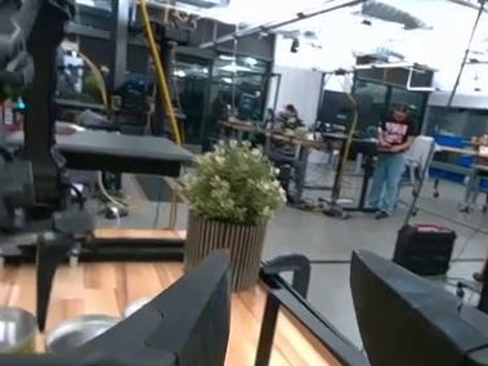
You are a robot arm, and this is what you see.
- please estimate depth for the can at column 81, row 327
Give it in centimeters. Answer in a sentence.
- From the viewpoint of this photo, the can at column 81, row 327 is 34.9 centimeters away.
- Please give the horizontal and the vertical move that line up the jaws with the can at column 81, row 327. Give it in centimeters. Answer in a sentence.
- In the plane perpendicular to the gripper's axis, the tool must move to align with the can at column 81, row 327 by 15.8 centimeters left and 17.3 centimeters down.
